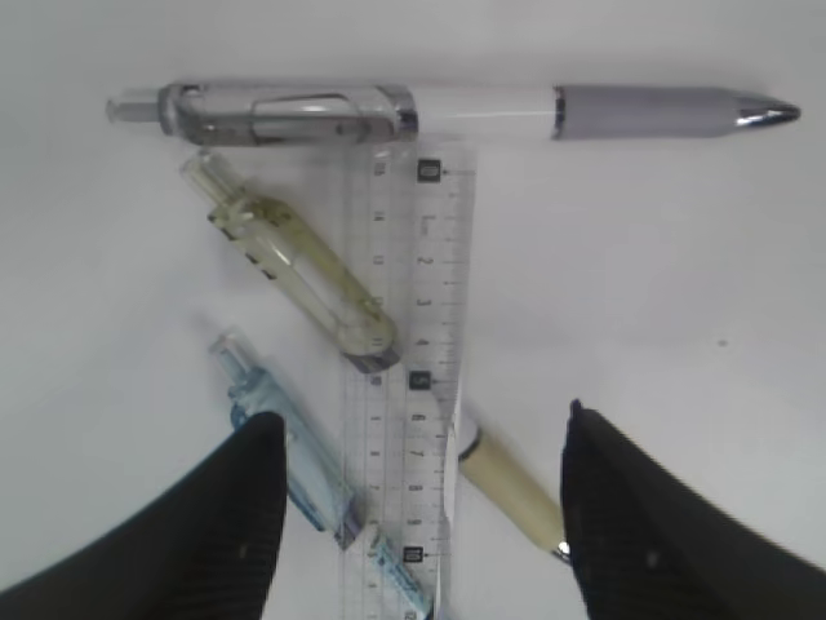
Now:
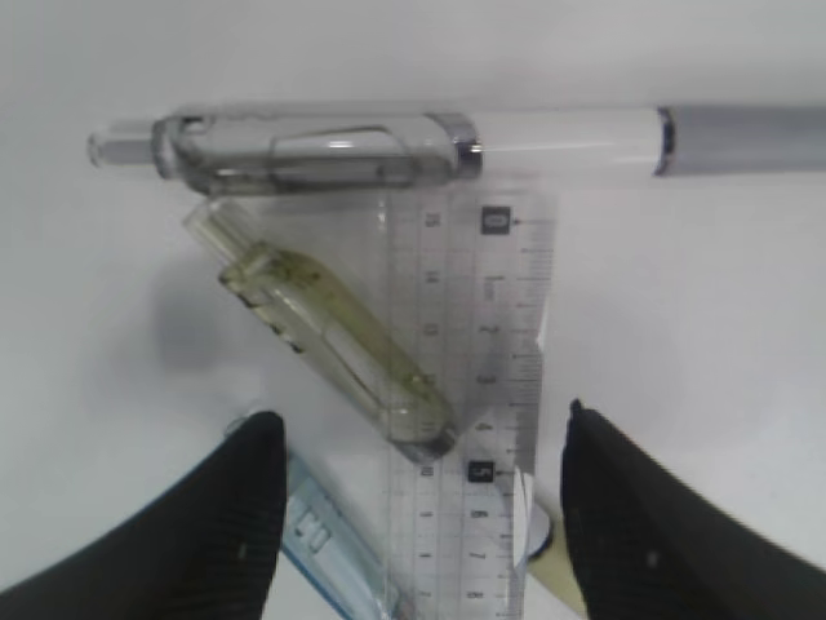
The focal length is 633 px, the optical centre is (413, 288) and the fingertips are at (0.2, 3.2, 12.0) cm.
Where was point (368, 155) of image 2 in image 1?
[330, 117]
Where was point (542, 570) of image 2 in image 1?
[471, 469]
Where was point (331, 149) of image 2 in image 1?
[300, 111]
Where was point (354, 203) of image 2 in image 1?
[318, 156]
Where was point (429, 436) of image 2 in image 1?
[378, 351]
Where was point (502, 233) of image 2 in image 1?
[434, 181]
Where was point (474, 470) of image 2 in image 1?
[414, 380]
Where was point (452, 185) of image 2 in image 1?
[394, 142]
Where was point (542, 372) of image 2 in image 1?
[467, 295]
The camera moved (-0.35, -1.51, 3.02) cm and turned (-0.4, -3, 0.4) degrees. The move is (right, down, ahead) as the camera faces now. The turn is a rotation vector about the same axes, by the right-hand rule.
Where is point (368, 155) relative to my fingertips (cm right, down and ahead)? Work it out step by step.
Match in image 1: (330, 117)
Lens distortion: small
Without the rotation = (330, 117) rotated by (0.4, 3, -0.4) degrees = (362, 114)
Shift in y = 114 - 155 = -41 px
Pixels from centre = 114 - 288 = -174 px
Depth = (focal length * move down - pixels from centre * move ahead) / shift = (633 * (-1.51) - (-174) * 3.02) / (-41) = (-955.83 - (-525.48)) / (-41) = -430.35 / (-41) = 10.5 cm
Right of the camera = (x - centre x) * depth / focal length = (368 - 413) * 10.5 / 633 = -0.7 cm
Down from the camera = (y - centre y) * depth / focal length = (155 - 288) * 10.5 / 633 = -2.2 cm
Offset = (right, down, depth) - fingertips = (-0.7, -2.2, 10.5) - (0.2, 3.2, 12.0) = (-0.9, -5.4, -1.5) cm
Between the fingers? no
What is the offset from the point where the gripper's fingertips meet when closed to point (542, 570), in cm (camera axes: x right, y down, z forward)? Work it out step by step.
Match in image 1: (471, 469)
Lens distortion: small
Without the rotation = (471, 469) rotated by (0.4, 3, -0.4) degrees = (506, 465)
Shift in y = 465 - 570 = -105 px
Pixels from centre = 465 - 288 = 177 px
Depth = (focal length * move down - pixels from centre * move ahead) / shift = (633 * (-1.51) - 177 * 3.02) / (-105) = (-955.83 - 534.54) / (-105) = -1490.37 / (-105) = 14.2 cm
Right of the camera = (x - centre x) * depth / focal length = (542 - 413) * 14.2 / 633 = 2.9 cm
Down from the camera = (y - centre y) * depth / focal length = (570 - 288) * 14.2 / 633 = 6.3 cm
Offset = (right, down, depth) - fingertips = (2.9, 6.3, 14.2) - (0.2, 3.2, 12.0) = (2.7, 3.1, 2.2) cm
Between the fingers? no
